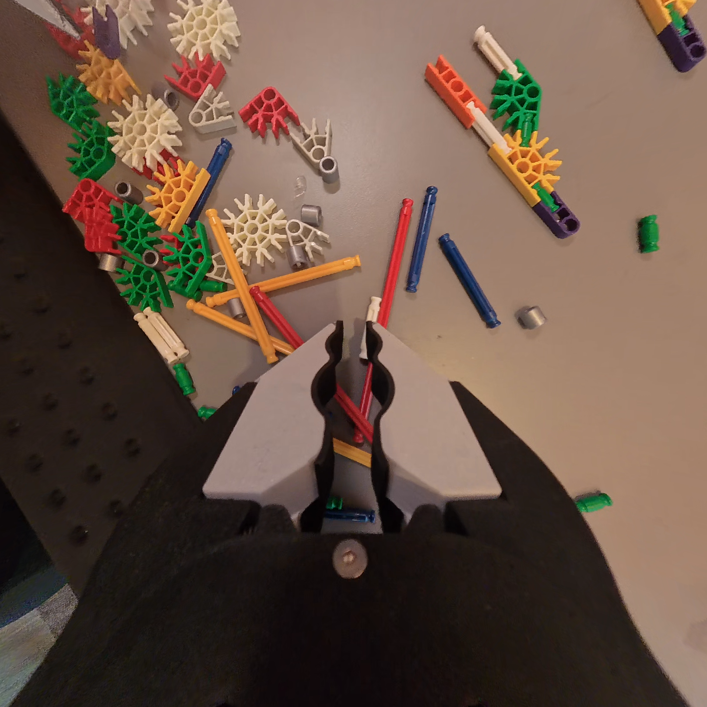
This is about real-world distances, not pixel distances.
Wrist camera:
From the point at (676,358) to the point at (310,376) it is 19 centimeters.
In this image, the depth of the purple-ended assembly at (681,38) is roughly 15 centimeters.
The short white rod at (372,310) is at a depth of 16 centimeters.
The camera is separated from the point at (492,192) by 16 centimeters.
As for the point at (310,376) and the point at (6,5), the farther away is the point at (6,5).
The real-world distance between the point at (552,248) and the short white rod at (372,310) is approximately 10 centimeters.
